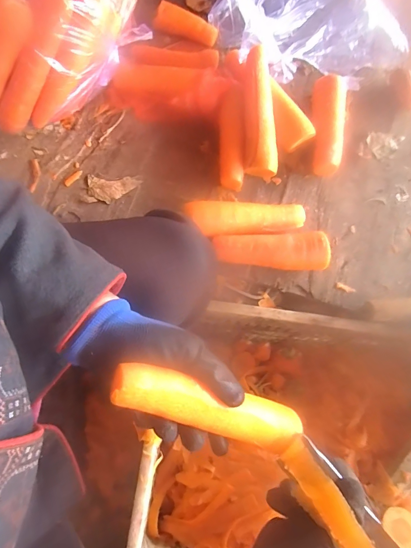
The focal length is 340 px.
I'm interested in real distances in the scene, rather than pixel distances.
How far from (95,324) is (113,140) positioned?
41.2 cm

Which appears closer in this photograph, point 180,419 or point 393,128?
point 180,419

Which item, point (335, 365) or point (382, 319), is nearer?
point (382, 319)

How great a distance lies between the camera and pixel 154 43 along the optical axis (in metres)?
0.643

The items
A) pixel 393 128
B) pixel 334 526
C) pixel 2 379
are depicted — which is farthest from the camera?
pixel 393 128

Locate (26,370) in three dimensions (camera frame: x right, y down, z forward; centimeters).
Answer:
(-17.7, 9.5, 33.0)

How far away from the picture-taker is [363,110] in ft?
2.044

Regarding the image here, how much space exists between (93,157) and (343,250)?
17.25 inches

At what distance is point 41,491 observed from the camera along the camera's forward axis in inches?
12.68

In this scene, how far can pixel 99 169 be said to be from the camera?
22.44 inches

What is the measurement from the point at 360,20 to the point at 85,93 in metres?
0.451

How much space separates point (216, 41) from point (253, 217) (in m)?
0.384

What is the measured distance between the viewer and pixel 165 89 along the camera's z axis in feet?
1.934

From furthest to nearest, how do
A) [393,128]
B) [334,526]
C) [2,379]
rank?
[393,128] > [334,526] > [2,379]

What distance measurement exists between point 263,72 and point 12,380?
20.98 inches

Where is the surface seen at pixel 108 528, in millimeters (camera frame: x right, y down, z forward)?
(-183, 476, 633)

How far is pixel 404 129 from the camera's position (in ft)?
2.005

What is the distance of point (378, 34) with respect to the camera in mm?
677

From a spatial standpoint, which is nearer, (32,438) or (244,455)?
(32,438)

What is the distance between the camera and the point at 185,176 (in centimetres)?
57.4

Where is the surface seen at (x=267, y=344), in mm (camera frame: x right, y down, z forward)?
(114, 131, 643)

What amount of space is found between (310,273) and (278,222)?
0.092 metres

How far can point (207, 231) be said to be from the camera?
0.502m
